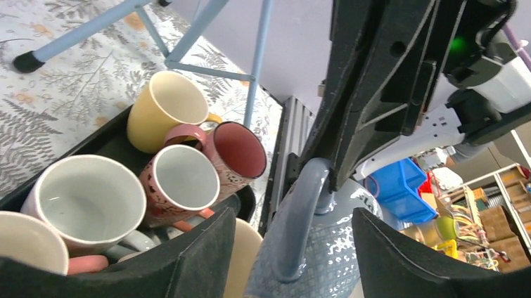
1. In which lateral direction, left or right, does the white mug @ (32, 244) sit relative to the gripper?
Left.
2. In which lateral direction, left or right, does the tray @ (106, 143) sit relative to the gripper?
Left.
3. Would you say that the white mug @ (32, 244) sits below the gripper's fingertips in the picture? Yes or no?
Yes.
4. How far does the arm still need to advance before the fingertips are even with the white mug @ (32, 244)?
0.024m.
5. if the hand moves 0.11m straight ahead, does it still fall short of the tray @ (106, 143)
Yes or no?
Yes.
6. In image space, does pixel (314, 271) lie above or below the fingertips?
Below.
